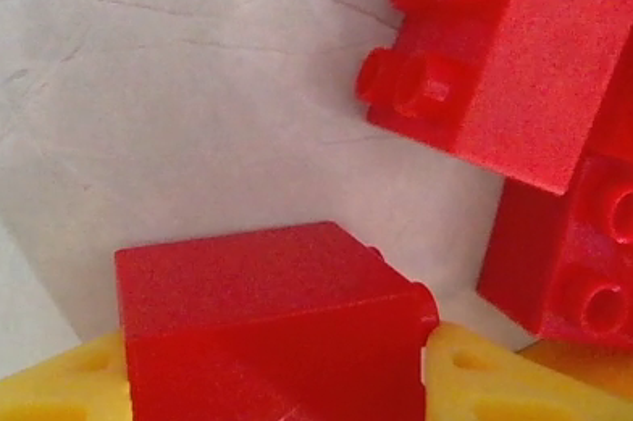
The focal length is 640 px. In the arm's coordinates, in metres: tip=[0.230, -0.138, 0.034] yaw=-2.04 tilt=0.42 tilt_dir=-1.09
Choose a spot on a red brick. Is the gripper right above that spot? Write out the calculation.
Red brick: pixel (252, 329)
Spot straight below the gripper: (280, 369)
Error right in the picture ≈ -0.007 m
Error up in the picture ≈ 0.012 m
Picture right, in the arm's axes = (cos(yaw), sin(yaw)) = (cos(-2.04), sin(-2.04)) = (-0.452, -0.892)
Picture up, in the arm's axes = (-sin(yaw), cos(yaw)) = (0.892, -0.452)
Move = error right × picture right + error up × picture up = -0.007 × (-0.452, -0.892) + 0.012 × (0.892, -0.452) = (0.014, 0.001) m
Target = tip + move = (0.230, -0.138) + (0.014, 0.001) = (0.244, -0.137) m
Length of the move = √(0.014² + 0.001²) = 0.014 m
Lined up (within 0.02 m)? 0.014 < 0.02, so yes
